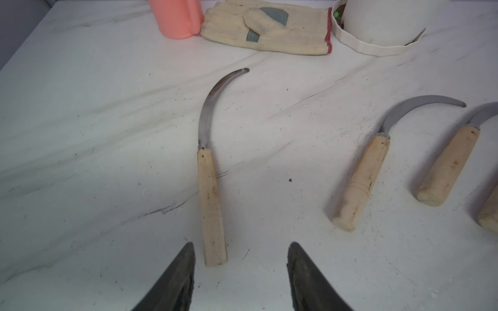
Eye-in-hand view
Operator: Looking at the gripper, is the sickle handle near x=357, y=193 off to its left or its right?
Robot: right
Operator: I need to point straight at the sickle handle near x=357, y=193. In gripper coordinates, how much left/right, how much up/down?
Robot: right 12.6 centimeters and down 3.9 centimeters
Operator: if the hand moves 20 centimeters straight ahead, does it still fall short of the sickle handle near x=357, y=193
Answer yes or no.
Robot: no
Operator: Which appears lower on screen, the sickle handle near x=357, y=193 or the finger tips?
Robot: the finger tips
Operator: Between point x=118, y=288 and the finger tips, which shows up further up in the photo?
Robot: the finger tips
